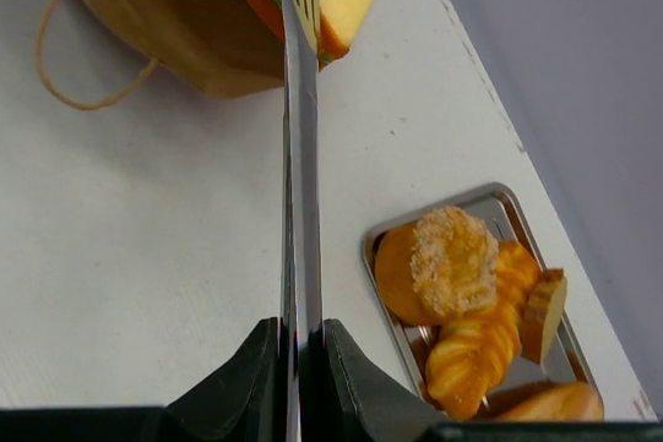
The estimated distance from the orange fake bread @ x=435, y=262 to the bag @ x=185, y=17 is 13.8 in.
The depth of the bag @ x=185, y=17 is 19.1 in.
Looking at the orange fake bread @ x=435, y=262 and the tray @ x=493, y=202, what sits nearer the lens is the orange fake bread.
